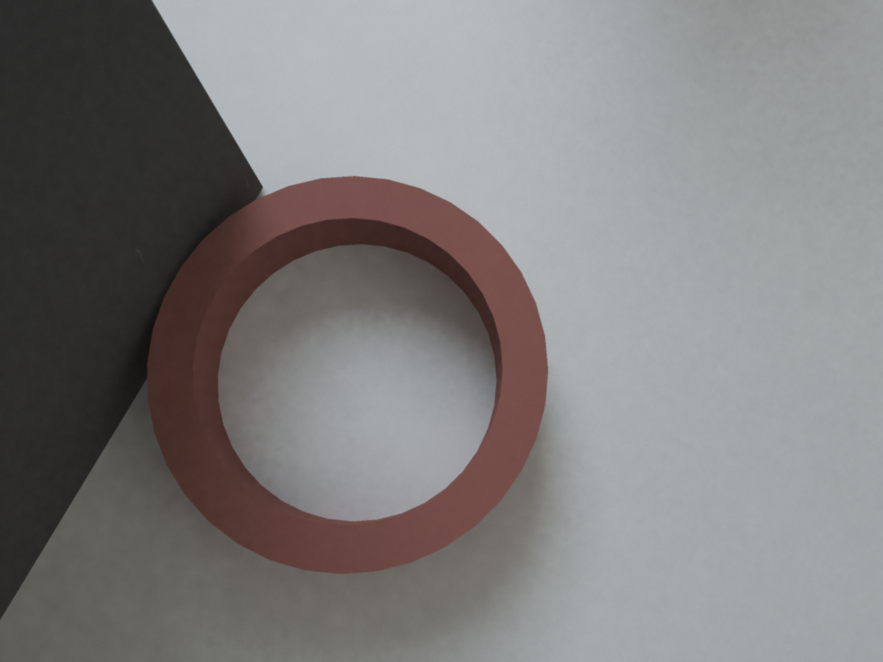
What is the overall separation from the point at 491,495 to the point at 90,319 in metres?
0.100

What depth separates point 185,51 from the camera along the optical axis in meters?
0.251

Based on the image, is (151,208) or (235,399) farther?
(235,399)

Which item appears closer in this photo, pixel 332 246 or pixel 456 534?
pixel 456 534

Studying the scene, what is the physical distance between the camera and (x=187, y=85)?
17.5 centimetres

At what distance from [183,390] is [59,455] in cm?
3.3

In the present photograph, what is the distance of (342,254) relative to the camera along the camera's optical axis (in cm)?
24.0

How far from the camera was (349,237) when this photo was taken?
9.19 inches

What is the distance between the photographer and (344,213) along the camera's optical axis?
21.7 centimetres

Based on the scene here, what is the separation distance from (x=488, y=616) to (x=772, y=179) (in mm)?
145

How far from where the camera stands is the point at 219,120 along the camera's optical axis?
19.7cm

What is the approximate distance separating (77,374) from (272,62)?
0.360 feet

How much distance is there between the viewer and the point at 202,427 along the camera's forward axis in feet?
0.680

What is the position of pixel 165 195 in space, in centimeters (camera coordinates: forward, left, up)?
(19.0, 6.1, 3.0)

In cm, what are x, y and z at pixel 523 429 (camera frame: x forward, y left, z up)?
(20.7, -2.0, -2.4)

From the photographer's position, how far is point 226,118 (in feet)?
0.810

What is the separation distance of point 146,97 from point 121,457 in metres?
0.107

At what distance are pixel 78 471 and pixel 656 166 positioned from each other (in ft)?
0.583

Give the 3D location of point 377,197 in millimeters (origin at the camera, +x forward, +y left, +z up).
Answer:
(218, 16, 34)

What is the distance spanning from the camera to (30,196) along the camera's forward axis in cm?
14.5
